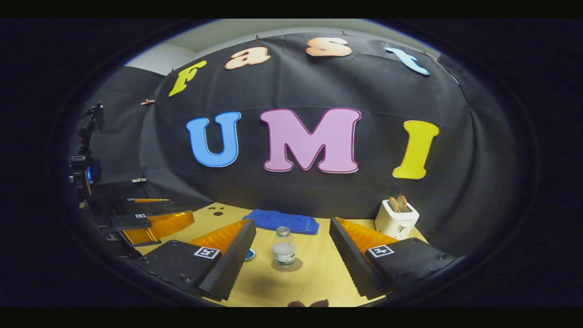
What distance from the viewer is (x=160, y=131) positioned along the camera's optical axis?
0.655 meters

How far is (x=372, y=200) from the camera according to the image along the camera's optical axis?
0.634 meters

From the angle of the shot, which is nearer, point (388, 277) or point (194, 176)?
point (388, 277)

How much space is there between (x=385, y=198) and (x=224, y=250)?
733mm

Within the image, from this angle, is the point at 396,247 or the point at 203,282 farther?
the point at 396,247

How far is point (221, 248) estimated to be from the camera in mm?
83

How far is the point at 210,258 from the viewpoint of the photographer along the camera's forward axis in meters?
0.062

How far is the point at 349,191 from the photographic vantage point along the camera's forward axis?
0.648m

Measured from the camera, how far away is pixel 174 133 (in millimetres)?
693

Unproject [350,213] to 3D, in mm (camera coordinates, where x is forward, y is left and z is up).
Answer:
(671, -287, -260)

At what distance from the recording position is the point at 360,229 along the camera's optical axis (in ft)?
0.362

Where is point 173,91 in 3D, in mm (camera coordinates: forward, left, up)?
(654, 735, 553)

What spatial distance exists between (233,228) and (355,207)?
66.5 cm

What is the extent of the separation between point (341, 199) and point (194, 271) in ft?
2.257

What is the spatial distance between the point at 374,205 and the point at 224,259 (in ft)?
2.402

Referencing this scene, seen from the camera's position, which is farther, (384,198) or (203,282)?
(384,198)

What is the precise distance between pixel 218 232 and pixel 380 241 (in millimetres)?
130

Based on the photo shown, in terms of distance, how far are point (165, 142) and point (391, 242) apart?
1.027m

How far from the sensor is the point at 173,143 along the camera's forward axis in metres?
0.698

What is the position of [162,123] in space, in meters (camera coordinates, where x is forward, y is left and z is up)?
(0.656, 0.768, 0.306)

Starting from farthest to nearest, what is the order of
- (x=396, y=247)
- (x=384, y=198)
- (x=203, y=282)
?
(x=384, y=198)
(x=396, y=247)
(x=203, y=282)

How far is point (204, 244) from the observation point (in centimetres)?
8.3

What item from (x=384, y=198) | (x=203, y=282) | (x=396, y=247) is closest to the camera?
(x=203, y=282)
